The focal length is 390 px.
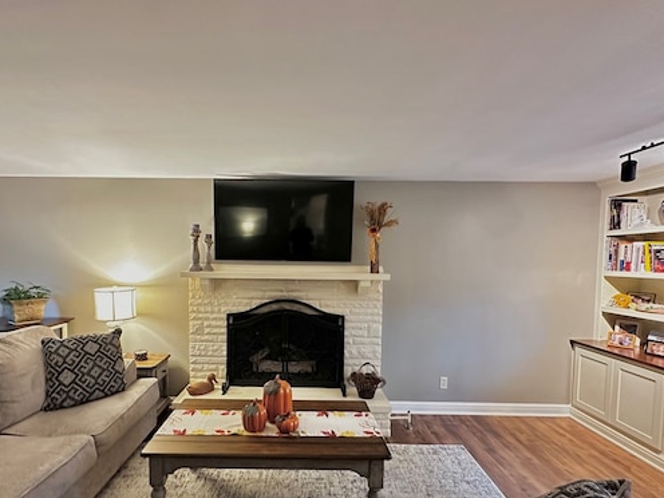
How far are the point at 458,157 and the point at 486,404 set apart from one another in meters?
2.43

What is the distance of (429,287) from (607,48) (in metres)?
2.63

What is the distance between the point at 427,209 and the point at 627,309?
1893 mm

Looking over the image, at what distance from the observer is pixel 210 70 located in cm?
156

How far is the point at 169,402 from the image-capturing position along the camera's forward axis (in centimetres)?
354

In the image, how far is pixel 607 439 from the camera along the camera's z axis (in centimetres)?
343

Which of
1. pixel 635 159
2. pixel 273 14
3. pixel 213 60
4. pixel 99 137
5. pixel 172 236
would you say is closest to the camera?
pixel 273 14

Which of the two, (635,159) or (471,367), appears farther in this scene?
(471,367)

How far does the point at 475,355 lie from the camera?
391cm

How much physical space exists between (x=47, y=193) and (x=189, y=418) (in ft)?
9.20

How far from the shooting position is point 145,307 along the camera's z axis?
3664mm

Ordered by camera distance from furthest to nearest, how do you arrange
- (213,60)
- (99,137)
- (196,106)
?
(99,137), (196,106), (213,60)

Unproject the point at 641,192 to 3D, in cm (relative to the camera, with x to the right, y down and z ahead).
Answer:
(275, -49, 381)

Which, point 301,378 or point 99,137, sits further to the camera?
point 301,378

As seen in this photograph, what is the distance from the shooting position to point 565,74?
1692 millimetres

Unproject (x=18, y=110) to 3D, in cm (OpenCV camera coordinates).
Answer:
(-160, -70, 191)

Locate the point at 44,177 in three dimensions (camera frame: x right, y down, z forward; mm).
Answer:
(-2773, -686, 3594)

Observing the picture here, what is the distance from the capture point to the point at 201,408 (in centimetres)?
240

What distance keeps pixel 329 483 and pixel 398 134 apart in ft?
7.44

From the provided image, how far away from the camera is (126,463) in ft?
8.37

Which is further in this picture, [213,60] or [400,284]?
[400,284]

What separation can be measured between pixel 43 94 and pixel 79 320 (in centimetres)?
263

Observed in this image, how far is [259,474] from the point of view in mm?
2561
